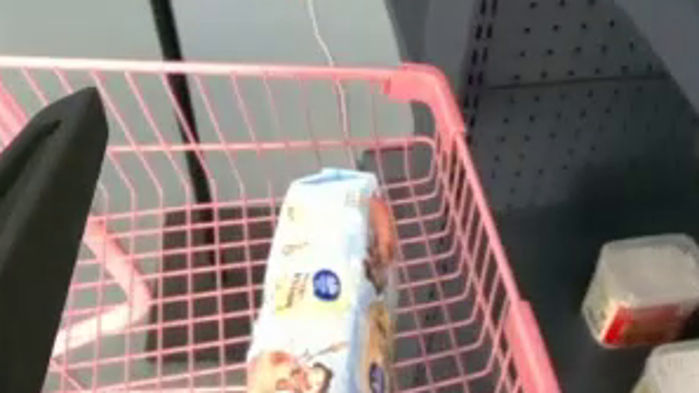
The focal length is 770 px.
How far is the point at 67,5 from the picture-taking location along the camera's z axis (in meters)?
1.81

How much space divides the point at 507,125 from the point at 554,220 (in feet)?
0.44

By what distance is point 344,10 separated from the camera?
1764 millimetres

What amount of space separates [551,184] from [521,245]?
2.85 inches

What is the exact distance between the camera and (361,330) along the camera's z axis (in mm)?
493

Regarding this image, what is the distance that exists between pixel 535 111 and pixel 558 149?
0.07 m

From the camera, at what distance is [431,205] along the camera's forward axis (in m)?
0.69

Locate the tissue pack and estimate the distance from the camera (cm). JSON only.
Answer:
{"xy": [316, 342], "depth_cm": 47.1}

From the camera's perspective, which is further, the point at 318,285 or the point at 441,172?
the point at 441,172

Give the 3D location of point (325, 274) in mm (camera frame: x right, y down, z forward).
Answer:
(-17, 50, 504)

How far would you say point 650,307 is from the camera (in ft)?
2.17

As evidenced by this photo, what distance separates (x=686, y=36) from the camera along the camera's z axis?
13.56 inches

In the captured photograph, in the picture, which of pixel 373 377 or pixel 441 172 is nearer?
pixel 373 377

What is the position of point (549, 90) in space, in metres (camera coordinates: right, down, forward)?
(0.174, -0.093, 0.685)

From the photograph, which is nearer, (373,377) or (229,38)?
(373,377)

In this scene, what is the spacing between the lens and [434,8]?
71.4cm

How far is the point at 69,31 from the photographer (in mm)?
1756

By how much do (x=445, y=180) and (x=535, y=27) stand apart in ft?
0.47
